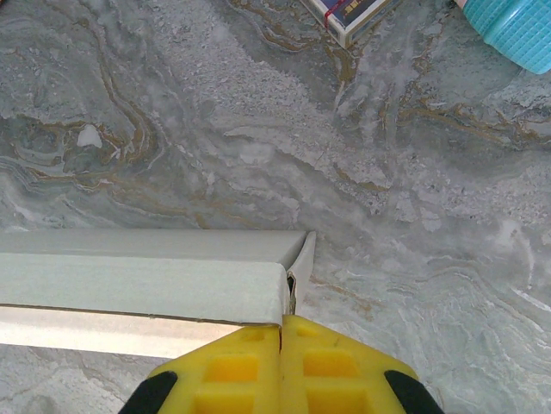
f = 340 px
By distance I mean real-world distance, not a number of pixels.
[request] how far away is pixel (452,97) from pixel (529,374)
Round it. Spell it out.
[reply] seven inches
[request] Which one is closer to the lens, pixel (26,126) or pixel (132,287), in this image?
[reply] pixel (132,287)
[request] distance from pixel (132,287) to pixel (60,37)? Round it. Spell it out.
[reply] ten inches
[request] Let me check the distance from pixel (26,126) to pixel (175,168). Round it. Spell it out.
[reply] five inches
